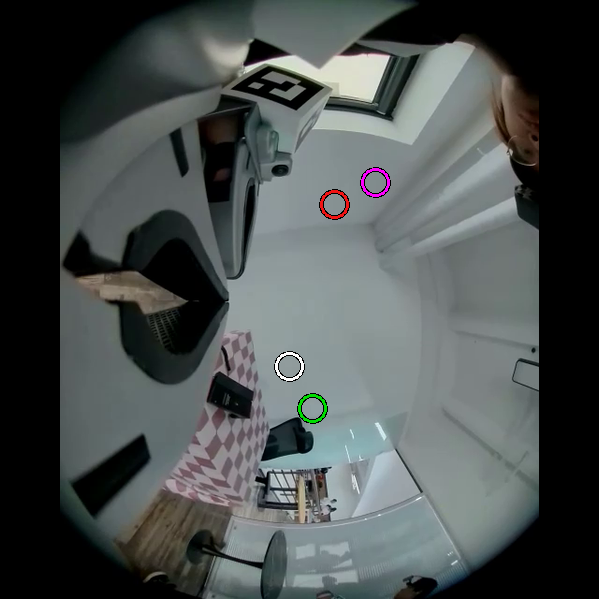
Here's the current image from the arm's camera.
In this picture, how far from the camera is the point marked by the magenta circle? The range from the camera to the point marked by the magenta circle is 0.8 metres.
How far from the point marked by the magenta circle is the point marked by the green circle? Measured point to point, the point marked by the green circle and the point marked by the magenta circle are 2.2 metres apart.
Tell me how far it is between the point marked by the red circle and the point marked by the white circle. The direct distance between the point marked by the red circle and the point marked by the white circle works out to 1.6 metres.
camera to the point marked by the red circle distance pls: The estimated depth of the point marked by the red circle from the camera is 1.1 metres.
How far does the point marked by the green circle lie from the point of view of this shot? The photo places the point marked by the green circle at a depth of 1.4 metres.
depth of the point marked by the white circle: The point marked by the white circle lies at roughly 1.4 metres from the camera.
